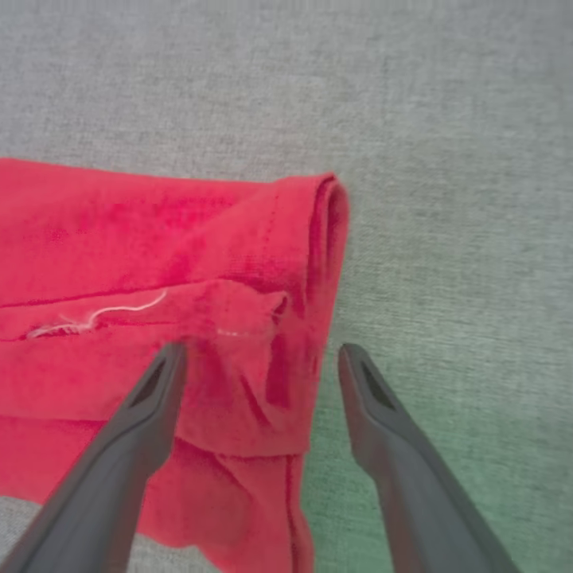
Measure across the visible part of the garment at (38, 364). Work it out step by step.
Actual size ≈ 11.5 cm
Edges: (32, 500), (48, 165)
Size in pixels = √((48 - 32)² + (500 - 165)²) = 335 px
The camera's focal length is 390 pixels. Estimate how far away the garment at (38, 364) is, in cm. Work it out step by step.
Distance = focal length · actual size / size in pixels = 390 · 11.5 / 335 = 13.4 cm
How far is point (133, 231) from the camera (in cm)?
13.1
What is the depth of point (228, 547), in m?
0.11
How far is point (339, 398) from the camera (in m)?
0.12
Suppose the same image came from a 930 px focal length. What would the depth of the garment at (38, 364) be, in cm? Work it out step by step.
Distance = focal length · actual size / size in pixels = 930 · 11.5 / 335 = 31.9 cm
